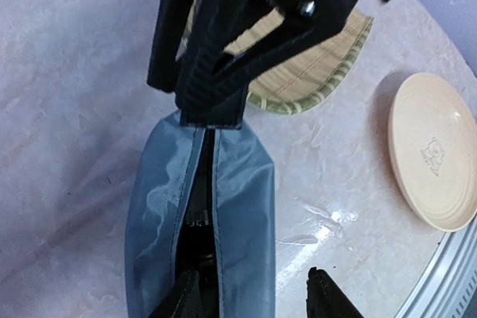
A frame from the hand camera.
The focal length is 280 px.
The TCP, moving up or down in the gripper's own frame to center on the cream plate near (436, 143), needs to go 5cm down.
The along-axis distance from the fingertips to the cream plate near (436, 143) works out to 21cm.
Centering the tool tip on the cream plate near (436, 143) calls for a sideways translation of 24cm to the right.
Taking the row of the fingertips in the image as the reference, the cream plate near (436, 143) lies above it.
